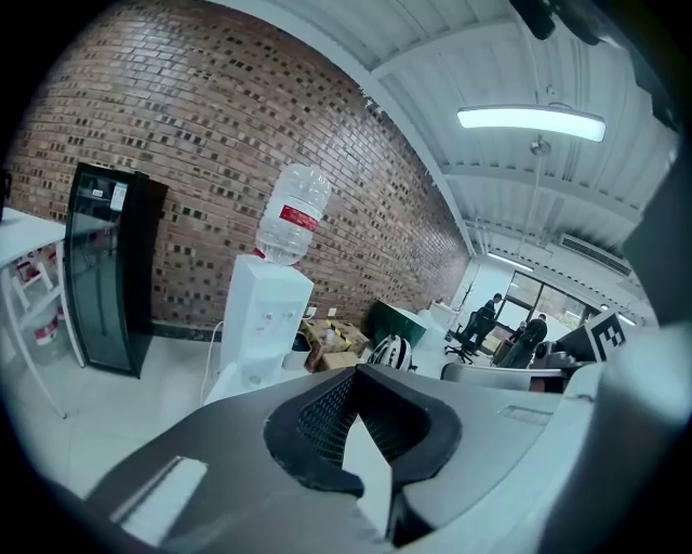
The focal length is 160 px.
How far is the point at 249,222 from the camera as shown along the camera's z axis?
91.8 centimetres

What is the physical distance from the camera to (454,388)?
2.40 inches

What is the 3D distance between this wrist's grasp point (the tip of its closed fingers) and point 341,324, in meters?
1.584

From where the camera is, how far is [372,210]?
1451mm

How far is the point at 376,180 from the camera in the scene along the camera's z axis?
1.347 m

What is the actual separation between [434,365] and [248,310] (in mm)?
2535

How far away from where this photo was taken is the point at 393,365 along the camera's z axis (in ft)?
4.077

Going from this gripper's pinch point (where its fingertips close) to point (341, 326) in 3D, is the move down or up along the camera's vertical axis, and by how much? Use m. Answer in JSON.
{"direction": "down", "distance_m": 0.431}

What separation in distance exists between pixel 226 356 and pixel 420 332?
5.635ft

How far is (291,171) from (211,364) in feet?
4.081

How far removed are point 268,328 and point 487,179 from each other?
267.5 cm

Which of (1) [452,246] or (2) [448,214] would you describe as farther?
(1) [452,246]

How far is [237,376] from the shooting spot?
0.600 meters

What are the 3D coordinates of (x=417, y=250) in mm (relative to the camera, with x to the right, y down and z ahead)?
(971, -385, 2163)

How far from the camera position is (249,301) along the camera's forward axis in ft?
1.743

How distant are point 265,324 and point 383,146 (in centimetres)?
165.8

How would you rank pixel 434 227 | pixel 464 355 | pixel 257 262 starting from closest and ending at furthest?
pixel 257 262 < pixel 434 227 < pixel 464 355

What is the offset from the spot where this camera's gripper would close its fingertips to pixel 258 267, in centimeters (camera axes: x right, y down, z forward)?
(-35.1, -9.2, 46.9)

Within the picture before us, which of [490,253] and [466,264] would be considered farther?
[466,264]

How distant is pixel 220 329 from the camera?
1.023m

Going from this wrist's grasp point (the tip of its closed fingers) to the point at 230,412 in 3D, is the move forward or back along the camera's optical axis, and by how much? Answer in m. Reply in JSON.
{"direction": "back", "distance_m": 0.063}

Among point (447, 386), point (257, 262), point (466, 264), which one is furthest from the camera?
point (466, 264)

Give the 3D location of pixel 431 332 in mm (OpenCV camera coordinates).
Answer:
(1413, 929, 2513)

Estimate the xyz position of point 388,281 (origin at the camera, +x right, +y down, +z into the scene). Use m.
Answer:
(0.507, 0.050, 2.017)

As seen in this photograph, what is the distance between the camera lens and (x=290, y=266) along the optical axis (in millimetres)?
740

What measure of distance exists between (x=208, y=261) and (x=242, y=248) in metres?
0.240

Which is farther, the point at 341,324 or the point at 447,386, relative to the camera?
the point at 341,324
